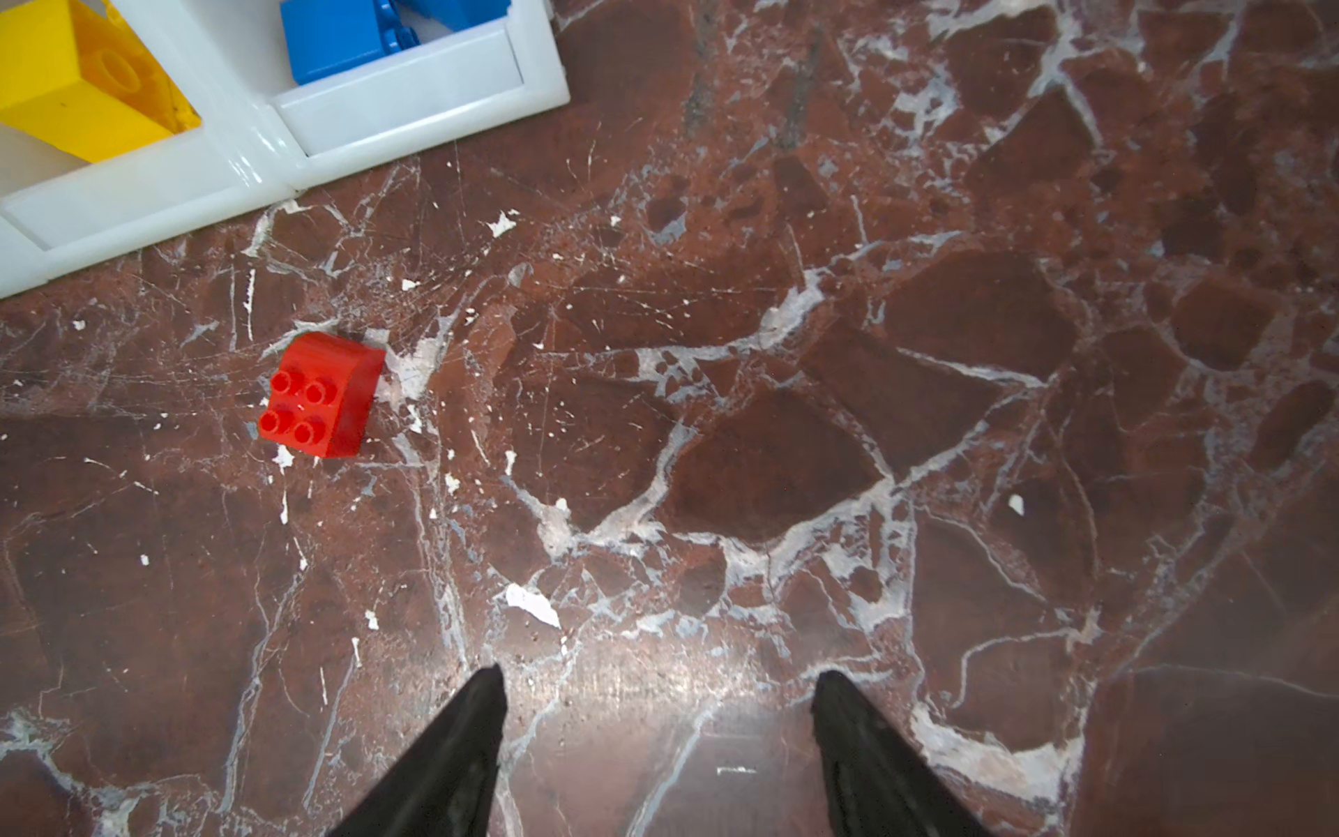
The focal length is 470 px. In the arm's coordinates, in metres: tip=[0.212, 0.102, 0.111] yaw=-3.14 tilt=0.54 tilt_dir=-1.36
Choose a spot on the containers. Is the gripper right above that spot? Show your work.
Containers: pixel (398, 88)
Spot straight below the gripper: (679, 564)
Error right in the picture ≈ -0.102 m
Error up in the picture ≈ 0.172 m
Picture right, in the arm's axes = (cos(yaw), sin(yaw)) = (cos(-3.14), sin(-3.14)) = (-1.000, -0.002)
Picture up, in the arm's axes = (-sin(yaw), cos(yaw)) = (0.002, -1.000)
Move = error right * picture right + error up * picture up = -0.102 * (-1.000, -0.002) + 0.172 * (0.002, -1.000) = (0.102, -0.172) m
Goal = tip + move = (0.212, 0.102) + (0.102, -0.172) = (0.314, -0.070) m
Distance to move = sqrt(0.102^2 + (-0.172)^2) = 0.200 m
Lined up (within 0.02 m)? 0.200 >= 0.02, so no
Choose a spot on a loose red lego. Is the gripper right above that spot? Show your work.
Loose red lego: pixel (323, 402)
Spot straight below the gripper: (679, 564)
Error right in the picture ≈ -0.144 m
Error up in the picture ≈ 0.063 m
Picture right, in the arm's axes = (cos(yaw), sin(yaw)) = (cos(-3.14), sin(-3.14)) = (-1.000, -0.002)
Picture up, in the arm's axes = (-sin(yaw), cos(yaw)) = (0.002, -1.000)
Move = error right * picture right + error up * picture up = -0.144 * (-1.000, -0.002) + 0.063 * (0.002, -1.000) = (0.144, -0.063) m
Goal = tip + move = (0.212, 0.102) + (0.144, -0.063) = (0.356, 0.039) m
Distance to move = sqrt(0.144^2 + (-0.063)^2) = 0.157 m
Lined up (within 0.02 m)? 0.157 >= 0.02, so no
